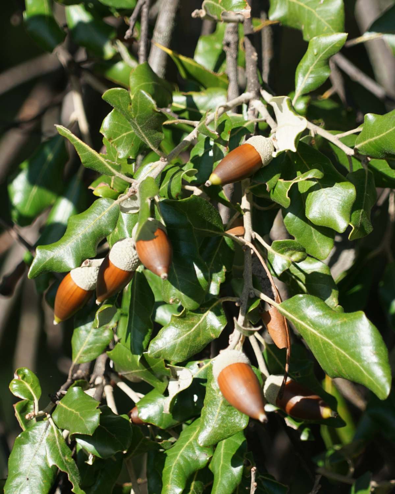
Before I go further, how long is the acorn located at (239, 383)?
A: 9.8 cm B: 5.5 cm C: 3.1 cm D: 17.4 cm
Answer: C: 3.1 cm
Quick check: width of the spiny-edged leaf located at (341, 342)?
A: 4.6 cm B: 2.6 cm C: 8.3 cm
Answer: B: 2.6 cm
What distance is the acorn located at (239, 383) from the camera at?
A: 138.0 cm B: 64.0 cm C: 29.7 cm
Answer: C: 29.7 cm
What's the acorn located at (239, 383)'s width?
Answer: 1.4 cm
